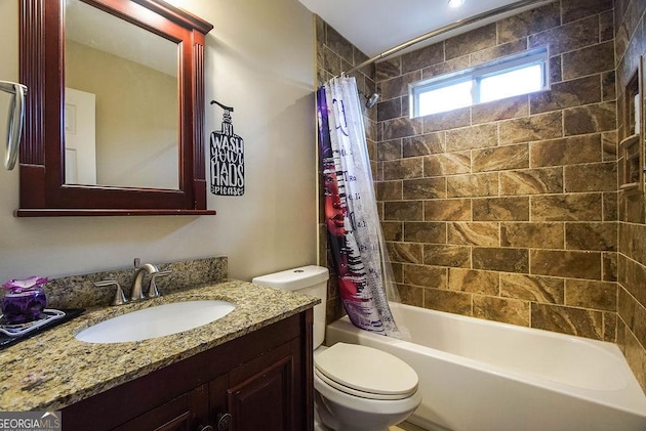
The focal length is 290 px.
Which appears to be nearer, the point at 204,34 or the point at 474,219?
the point at 204,34

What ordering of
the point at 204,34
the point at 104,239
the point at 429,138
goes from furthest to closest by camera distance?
the point at 429,138
the point at 204,34
the point at 104,239

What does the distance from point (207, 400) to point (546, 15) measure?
8.81 ft

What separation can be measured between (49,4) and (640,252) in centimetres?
247

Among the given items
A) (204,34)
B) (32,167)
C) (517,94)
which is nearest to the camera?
(32,167)

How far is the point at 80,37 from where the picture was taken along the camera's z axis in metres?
1.03

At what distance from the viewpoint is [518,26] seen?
193 centimetres

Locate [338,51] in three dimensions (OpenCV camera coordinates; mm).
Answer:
(119, -1219, 2169)

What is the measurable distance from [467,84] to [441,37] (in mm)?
399

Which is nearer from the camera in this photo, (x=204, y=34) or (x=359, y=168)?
(x=204, y=34)

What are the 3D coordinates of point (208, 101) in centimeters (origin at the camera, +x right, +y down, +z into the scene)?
(-54, -54, 138)

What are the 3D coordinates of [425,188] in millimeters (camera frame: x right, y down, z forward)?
(806, -211, 2305)

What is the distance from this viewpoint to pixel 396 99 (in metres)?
2.45

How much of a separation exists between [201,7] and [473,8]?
168 cm

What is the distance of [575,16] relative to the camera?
176 cm

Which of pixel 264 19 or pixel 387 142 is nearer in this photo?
pixel 264 19

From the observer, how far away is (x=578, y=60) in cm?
176

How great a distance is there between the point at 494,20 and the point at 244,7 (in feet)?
5.50

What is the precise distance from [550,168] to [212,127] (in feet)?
6.57

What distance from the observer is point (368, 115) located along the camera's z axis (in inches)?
96.7

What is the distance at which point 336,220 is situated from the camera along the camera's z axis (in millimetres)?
1866

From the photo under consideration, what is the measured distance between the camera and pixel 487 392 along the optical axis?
1.43 m

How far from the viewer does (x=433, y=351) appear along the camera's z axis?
1613 mm
